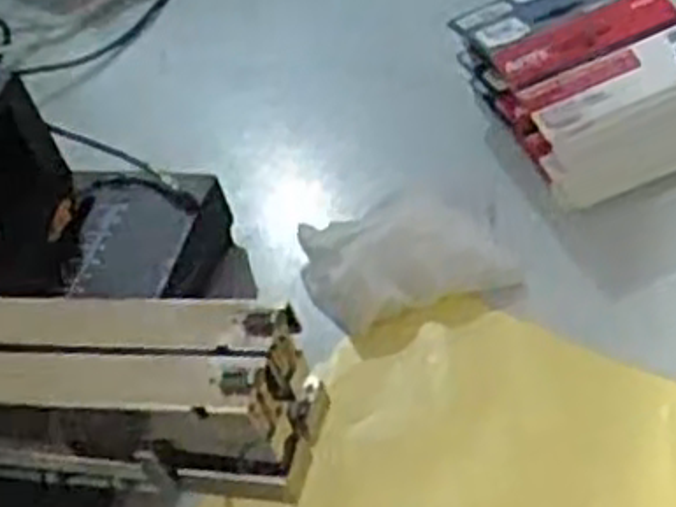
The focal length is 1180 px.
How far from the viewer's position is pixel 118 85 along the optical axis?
2.537 feet

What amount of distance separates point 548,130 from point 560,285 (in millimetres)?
79

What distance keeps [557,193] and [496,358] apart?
0.10 metres

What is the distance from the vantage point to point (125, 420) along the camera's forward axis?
0.47 meters

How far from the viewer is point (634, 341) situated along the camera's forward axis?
1.856 ft

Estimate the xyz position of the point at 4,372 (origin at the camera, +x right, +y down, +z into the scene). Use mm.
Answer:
(-136, 49, 495)

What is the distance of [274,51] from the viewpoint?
780 millimetres

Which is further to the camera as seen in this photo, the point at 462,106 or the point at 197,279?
the point at 462,106

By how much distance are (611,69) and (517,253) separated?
10.7 centimetres

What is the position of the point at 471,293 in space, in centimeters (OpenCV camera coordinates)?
(6.8, 2.1, 59.9)

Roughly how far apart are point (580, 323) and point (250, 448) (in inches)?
7.67

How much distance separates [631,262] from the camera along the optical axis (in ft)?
1.98

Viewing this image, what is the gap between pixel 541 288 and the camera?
0.60 meters

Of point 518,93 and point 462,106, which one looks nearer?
point 518,93

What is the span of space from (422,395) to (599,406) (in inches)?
3.37

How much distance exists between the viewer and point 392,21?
76.4 centimetres

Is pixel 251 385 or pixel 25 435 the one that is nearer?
pixel 251 385

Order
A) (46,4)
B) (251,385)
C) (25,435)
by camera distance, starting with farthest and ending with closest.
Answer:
(46,4), (25,435), (251,385)

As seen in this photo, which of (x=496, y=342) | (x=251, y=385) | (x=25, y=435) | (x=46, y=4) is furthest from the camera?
(x=46, y=4)

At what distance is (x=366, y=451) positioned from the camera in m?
0.55

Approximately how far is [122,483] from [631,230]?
294mm

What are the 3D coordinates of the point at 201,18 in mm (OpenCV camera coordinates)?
(-93, -161, 830)

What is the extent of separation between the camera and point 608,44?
0.61 m
